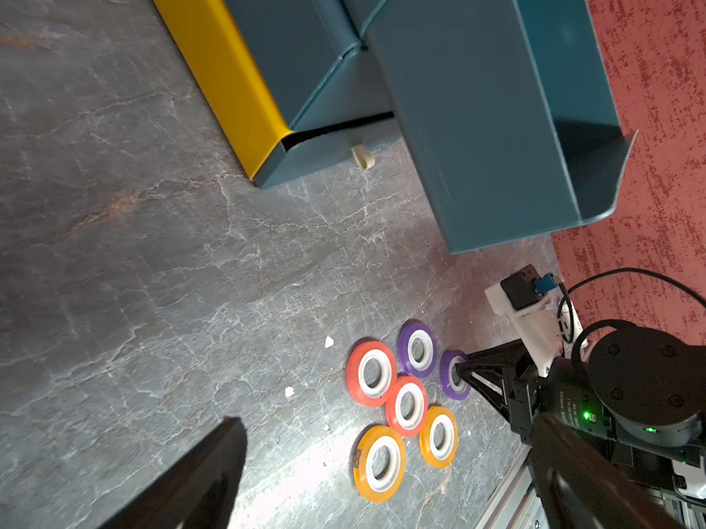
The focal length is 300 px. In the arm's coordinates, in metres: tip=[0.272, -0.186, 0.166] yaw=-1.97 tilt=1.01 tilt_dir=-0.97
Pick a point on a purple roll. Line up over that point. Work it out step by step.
Purple roll: pixel (416, 331)
Where the gripper would land: (241, 397)
Error right in the image ≈ 0.170 m
Error up in the image ≈ 0.054 m
Image right, in the arm's axes = (cos(yaw), sin(yaw)) = (cos(-1.97), sin(-1.97)) = (-0.389, -0.921)
Image up, in the arm's axes = (-sin(yaw), cos(yaw)) = (0.921, -0.389)
Move = error right × image right + error up × image up = 0.170 × (-0.389, -0.921) + 0.054 × (0.921, -0.389) = (-0.016, -0.178) m
Target = tip + move = (0.272, -0.186) + (-0.016, -0.178) = (0.256, -0.364) m
Distance to move = √((-0.016)² + (-0.178)²) = 0.179 m
Lined up before the move (within 0.02 m)? 0.179 ≥ 0.02, so no
